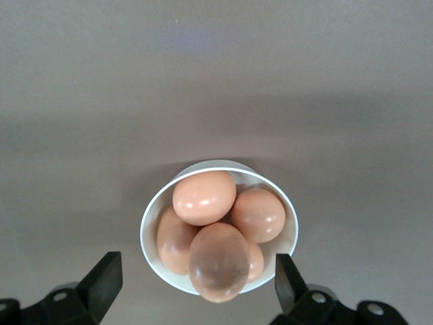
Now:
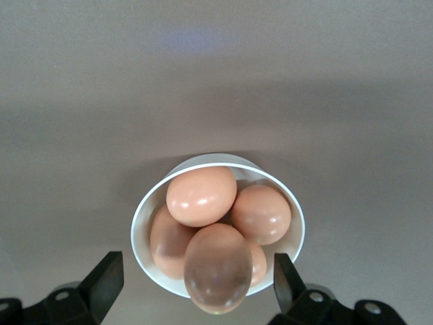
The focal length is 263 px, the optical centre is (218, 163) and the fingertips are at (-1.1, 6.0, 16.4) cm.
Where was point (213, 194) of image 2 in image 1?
[215, 196]
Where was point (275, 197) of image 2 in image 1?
[271, 199]
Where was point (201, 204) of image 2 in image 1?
[204, 205]
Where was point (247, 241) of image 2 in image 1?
[245, 239]
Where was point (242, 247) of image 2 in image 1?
[241, 244]
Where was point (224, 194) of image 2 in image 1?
[224, 196]
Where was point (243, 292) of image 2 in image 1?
[242, 283]
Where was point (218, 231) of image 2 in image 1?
[219, 229]
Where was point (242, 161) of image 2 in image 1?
[241, 166]
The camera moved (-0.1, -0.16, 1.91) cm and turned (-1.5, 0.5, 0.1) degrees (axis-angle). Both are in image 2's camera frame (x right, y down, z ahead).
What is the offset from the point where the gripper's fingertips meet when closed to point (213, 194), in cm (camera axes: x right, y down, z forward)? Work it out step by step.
Same point in image 1: (215, 196)
Lens distortion: small
With the camera's turn undone = (215, 196) rotated by (1.5, -0.5, -0.1) degrees = (213, 189)
Parallax in y = 189 - 194 = -5 px, too small to triangulate
Depth by eye ≈ 16.6 cm
Right of the camera = (x - centre x) · depth / focal length = (213 - 218) · 16.6 / 263 = -0.3 cm
Down from the camera = (y - centre y) · depth / focal length = (194 - 163) · 16.6 / 263 = 2.0 cm
Offset = (right, down, depth) - fingertips = (-0.3, 2.0, 16.6) - (-1.1, 6.0, 16.4) = (0.8, -4.0, 0.2) cm
Is that point where the fingertips would close? no
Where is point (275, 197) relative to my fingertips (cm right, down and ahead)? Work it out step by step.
Same point in image 1: (271, 199)
Lens distortion: small
With the camera's turn undone = (271, 199) rotated by (1.5, -0.5, -0.1) degrees = (269, 192)
Parallax in x = 269 - 275 = -6 px, too small to triangulate
Depth by eye ≈ 18.1 cm
Right of the camera = (x - centre x) · depth / focal length = (275 - 218) · 18.1 / 263 = 3.9 cm
Down from the camera = (y - centre y) · depth / focal length = (197 - 163) · 18.1 / 263 = 2.3 cm
Offset = (right, down, depth) - fingertips = (3.9, 2.3, 18.1) - (-1.1, 6.0, 16.4) = (5.0, -3.7, 1.7) cm
Is that point where the fingertips would close? no
